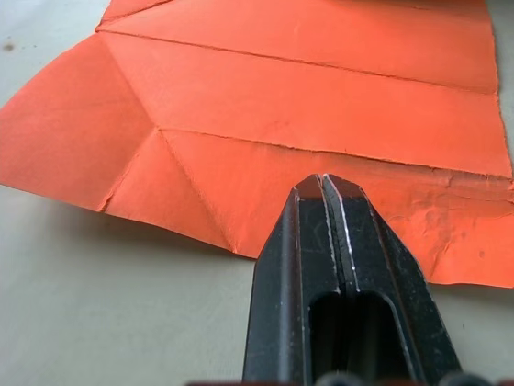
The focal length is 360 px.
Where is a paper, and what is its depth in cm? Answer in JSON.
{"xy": [304, 83], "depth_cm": 12.3}
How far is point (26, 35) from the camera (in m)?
0.14
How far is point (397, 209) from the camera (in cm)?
9.9
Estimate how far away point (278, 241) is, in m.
0.07
